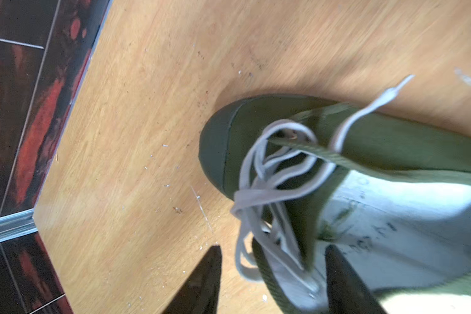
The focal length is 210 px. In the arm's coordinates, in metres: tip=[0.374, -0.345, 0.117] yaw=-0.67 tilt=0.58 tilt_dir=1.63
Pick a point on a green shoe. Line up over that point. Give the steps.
Green shoe: pixel (438, 212)
Where the gripper would land: (313, 189)
Gap right in the image: about 0.088 m
Gap up in the image: about -0.003 m
Image right, in the arm's axes = (cos(yaw), sin(yaw)) = (cos(-0.67), sin(-0.67)) = (0.784, -0.621)
Image up, in the arm's axes = (-sin(yaw), cos(yaw)) = (0.621, 0.784)
Move = gap right * image right + gap up * image up = 0.088 * (0.784, -0.621) + (-0.003) * (0.621, 0.784) = (0.067, -0.057) m
Goal = tip + move = (0.374, -0.345) + (0.067, -0.057) = (0.441, -0.402) m
Distance to move = sqrt(0.067^2 + (-0.057)^2) = 0.088 m
Already lined up (within 0.02 m)? 0.088 >= 0.02, so no
